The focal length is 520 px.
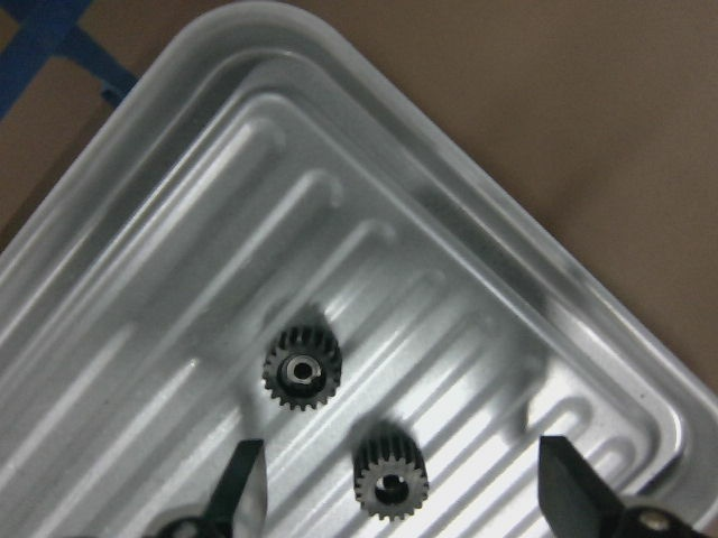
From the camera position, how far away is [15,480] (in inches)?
6.04

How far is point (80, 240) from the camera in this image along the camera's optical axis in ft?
0.458

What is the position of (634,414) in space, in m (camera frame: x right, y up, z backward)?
(0.082, -0.044, -0.157)

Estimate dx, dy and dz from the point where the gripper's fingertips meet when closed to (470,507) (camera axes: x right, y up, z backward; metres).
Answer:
(0.022, -0.016, -0.001)

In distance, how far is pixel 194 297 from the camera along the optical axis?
14.6 cm

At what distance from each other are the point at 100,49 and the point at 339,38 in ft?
0.206

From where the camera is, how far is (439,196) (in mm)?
143

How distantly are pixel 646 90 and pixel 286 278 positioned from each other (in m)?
0.111

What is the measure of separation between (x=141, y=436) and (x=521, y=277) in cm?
11.9

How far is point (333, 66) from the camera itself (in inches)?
5.18

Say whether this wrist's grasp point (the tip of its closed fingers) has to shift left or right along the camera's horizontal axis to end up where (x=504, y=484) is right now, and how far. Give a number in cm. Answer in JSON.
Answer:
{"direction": "right", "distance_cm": 3.2}

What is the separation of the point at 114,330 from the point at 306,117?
0.080 m

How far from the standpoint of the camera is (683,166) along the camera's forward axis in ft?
0.477

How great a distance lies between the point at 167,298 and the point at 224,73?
0.063 metres

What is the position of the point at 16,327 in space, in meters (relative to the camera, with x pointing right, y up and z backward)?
(-0.096, -0.016, -0.144)

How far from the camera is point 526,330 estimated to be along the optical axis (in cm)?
15.1

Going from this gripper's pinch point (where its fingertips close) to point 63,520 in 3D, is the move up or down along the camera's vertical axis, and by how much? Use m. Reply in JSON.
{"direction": "down", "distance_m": 0.018}

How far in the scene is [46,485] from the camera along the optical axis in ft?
0.506

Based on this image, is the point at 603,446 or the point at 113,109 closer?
the point at 113,109

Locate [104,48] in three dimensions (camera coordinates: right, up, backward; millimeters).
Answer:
(-66, 57, -134)

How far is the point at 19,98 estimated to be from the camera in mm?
136

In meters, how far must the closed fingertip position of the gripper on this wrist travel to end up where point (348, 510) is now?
0.023

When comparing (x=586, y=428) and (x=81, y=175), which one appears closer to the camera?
(x=81, y=175)

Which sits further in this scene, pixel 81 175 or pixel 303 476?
pixel 303 476

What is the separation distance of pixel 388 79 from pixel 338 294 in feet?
0.196
